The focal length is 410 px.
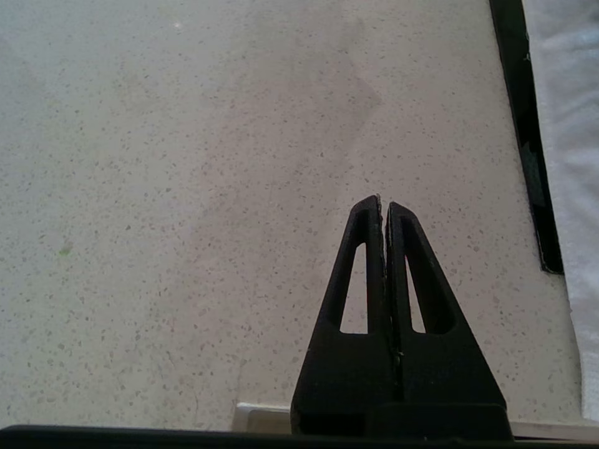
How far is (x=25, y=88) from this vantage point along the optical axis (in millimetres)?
409

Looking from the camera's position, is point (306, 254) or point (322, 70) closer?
point (306, 254)

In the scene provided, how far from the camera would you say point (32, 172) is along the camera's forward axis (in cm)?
35.7

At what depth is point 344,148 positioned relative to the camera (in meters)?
0.333

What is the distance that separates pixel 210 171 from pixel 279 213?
0.233ft

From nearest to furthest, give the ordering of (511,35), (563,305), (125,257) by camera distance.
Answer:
(563,305)
(125,257)
(511,35)

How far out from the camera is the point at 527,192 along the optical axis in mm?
296

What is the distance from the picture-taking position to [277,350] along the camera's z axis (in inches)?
10.32

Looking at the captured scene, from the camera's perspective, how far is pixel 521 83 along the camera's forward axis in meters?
0.346

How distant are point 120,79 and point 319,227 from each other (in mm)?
253

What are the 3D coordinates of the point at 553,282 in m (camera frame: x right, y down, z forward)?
(0.173, 0.040, 0.260)

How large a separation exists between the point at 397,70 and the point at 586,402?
30.3cm

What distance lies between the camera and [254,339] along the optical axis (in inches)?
10.51

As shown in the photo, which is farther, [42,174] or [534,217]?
[42,174]

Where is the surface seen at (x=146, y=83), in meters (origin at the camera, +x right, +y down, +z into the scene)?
(-0.142, -0.132, 0.396)

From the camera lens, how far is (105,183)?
34.1 centimetres

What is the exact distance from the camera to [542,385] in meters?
0.233

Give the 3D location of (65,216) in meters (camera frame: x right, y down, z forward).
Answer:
(-0.179, -0.006, 0.330)

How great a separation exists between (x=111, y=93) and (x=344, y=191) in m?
0.244

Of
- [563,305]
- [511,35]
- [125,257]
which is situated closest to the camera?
[563,305]

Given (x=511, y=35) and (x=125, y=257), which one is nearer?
(x=125, y=257)

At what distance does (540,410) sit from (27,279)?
1.163 ft

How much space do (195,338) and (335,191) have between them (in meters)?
0.145
